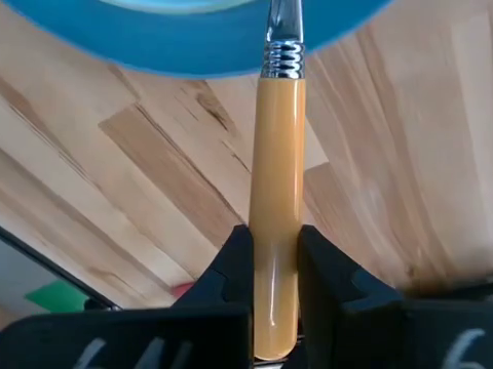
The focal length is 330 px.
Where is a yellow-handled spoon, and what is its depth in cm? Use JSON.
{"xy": [276, 185], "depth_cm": 9.6}
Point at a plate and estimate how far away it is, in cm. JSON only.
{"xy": [201, 45], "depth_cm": 16.8}
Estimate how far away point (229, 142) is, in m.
0.234
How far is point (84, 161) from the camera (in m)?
0.256
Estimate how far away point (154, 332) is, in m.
0.035
